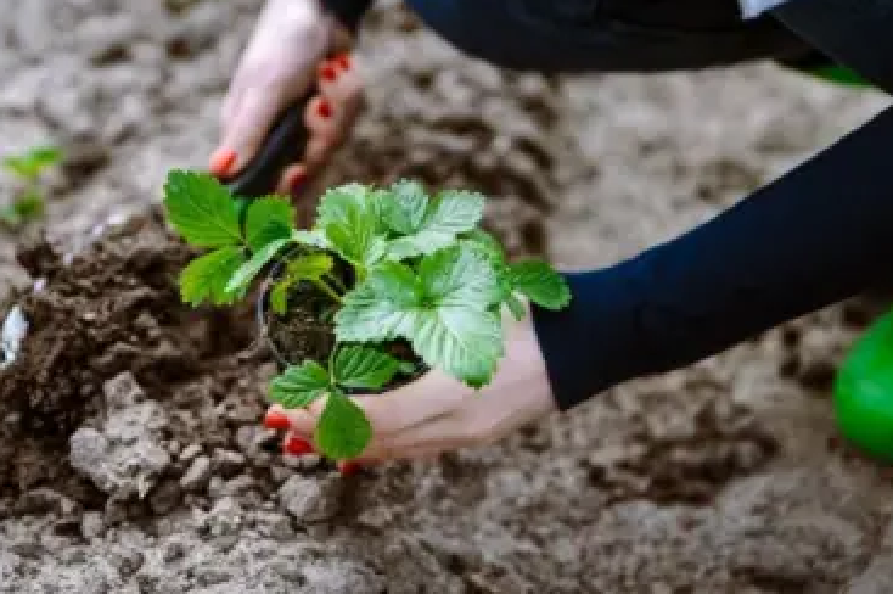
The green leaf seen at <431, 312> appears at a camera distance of 1.44m.
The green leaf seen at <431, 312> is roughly 0.07m across.
